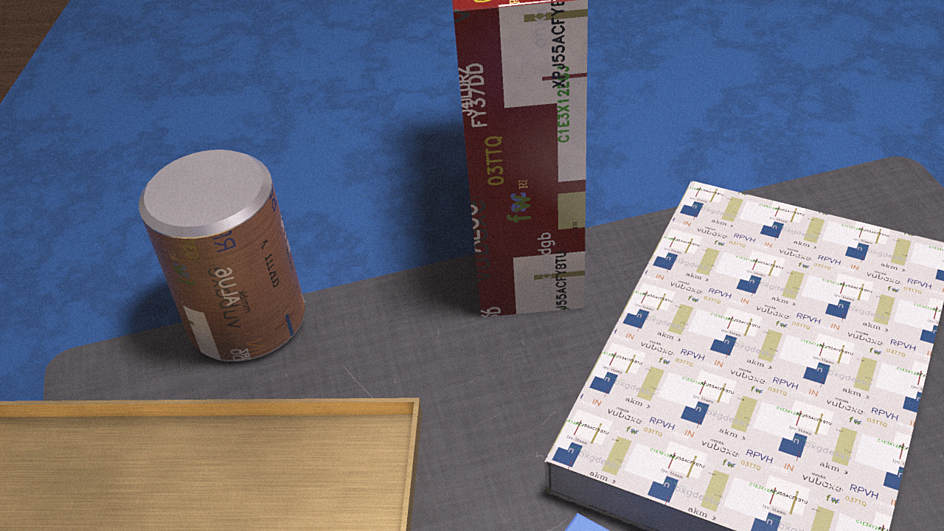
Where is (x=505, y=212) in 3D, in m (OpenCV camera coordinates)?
(0.019, -0.030, 0.573)

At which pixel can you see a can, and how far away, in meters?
(224, 253), 0.557 meters

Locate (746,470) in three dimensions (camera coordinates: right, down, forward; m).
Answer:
(0.136, 0.101, 0.508)

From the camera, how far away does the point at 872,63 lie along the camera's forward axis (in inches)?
31.44

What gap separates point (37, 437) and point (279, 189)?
9.50 inches

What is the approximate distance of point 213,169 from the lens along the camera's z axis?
1.899 ft

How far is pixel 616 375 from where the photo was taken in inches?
21.92

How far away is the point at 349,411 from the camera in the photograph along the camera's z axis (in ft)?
1.905

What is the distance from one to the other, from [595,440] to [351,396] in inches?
5.95

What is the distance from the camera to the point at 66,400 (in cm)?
59.0

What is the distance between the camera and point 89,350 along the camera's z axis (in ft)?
2.088

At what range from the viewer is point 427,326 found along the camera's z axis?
63.1 cm

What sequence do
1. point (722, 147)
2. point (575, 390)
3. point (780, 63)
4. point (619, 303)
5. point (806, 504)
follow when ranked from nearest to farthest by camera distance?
point (806, 504) → point (575, 390) → point (619, 303) → point (722, 147) → point (780, 63)

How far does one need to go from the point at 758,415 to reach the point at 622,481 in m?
0.083

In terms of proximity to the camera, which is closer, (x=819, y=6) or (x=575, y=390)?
(x=575, y=390)

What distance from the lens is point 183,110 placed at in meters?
0.817

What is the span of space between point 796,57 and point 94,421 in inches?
22.93

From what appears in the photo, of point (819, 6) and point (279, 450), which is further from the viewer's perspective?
point (819, 6)
